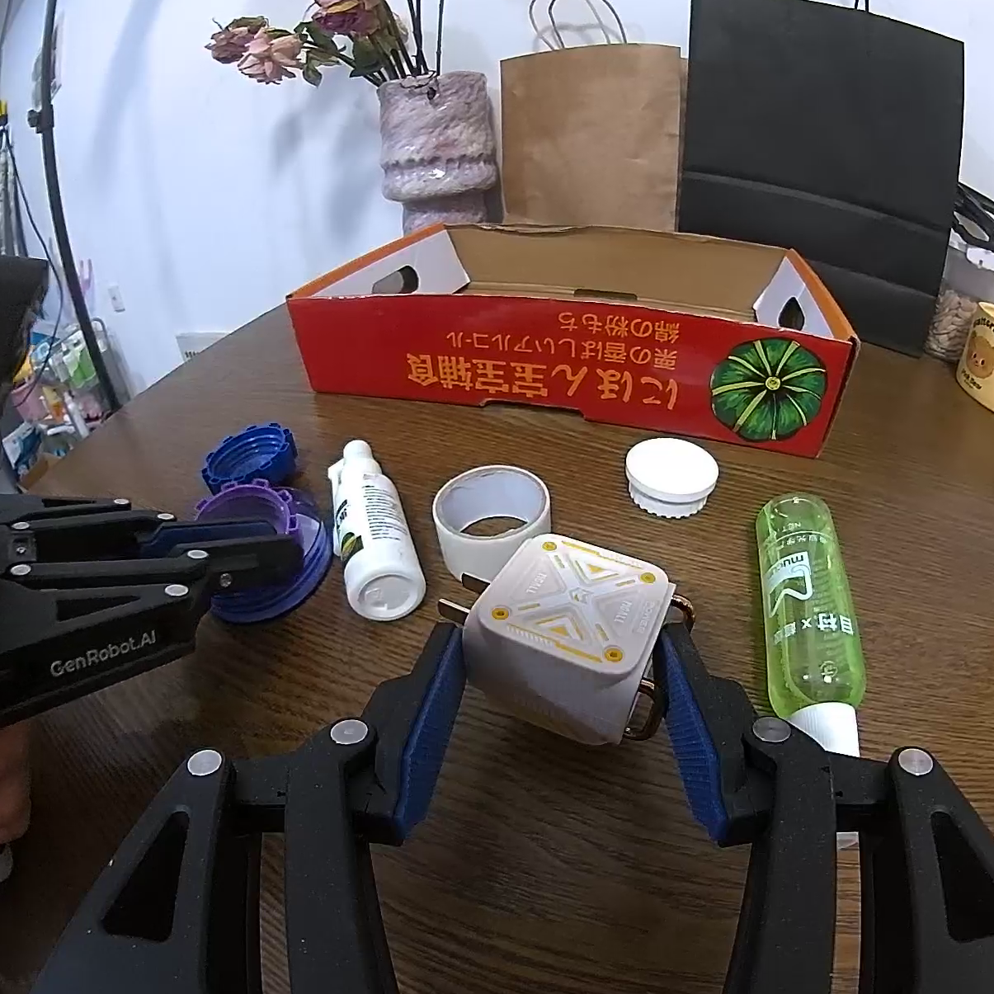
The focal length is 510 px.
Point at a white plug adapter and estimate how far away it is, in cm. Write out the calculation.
Position in the image: (560, 635)
Edge pixels: (474, 603), (648, 664)
Size in pixels = √((648 − 474)² + (664 − 603)²) = 184 px
Actual size ≈ 4.1 cm
Distance from the camera = focal length × actual size / size in pixels = 510 × 4.1 / 184 = 11.4 cm
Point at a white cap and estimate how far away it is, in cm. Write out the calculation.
Position in the image: (671, 475)
Edge pixels: (627, 478), (718, 478)
Size in pixels = 718 − 627 = 91 px
Actual size ≈ 4.0 cm
Distance from the camera = focal length × actual size / size in pixels = 510 × 4.0 / 91 = 22.4 cm
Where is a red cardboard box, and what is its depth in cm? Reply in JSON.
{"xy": [624, 327], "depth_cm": 22.8}
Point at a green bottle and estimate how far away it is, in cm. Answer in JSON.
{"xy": [812, 635], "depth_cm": 13.2}
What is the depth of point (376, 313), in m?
0.26
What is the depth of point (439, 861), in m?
0.11
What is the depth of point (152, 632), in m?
0.09
